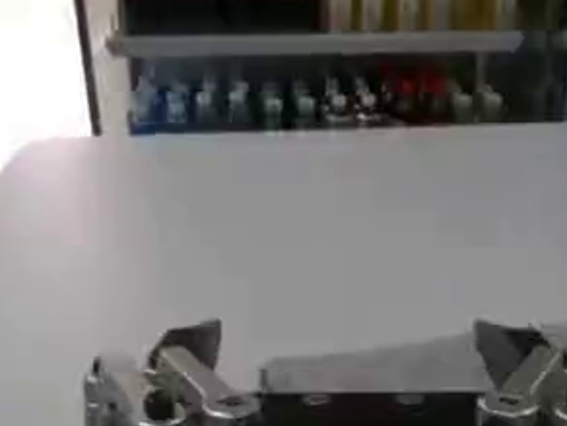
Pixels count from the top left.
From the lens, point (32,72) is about 76.7 in away.
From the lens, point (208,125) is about 55.2 in away.
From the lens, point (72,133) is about 80.3 in away.
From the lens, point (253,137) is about 25.1 in away.
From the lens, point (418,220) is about 18.9 in away.
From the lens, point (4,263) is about 17.3 in away.
